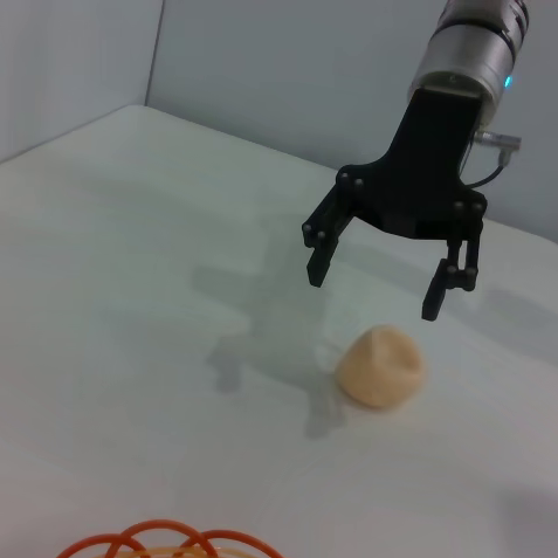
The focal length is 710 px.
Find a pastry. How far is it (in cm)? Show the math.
Location: (380, 366)
Endpoints: (354, 401), (410, 338)
Span in the image = √((410 - 354)² + (401 - 338)²) = 84 px
Actual span ≈ 6.0 cm
Depth = focal length · actual span / span in the image = 710 · 6.0 / 84 = 50.7 cm
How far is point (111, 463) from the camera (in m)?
0.40
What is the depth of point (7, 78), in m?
0.66
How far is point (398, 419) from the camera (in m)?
0.50
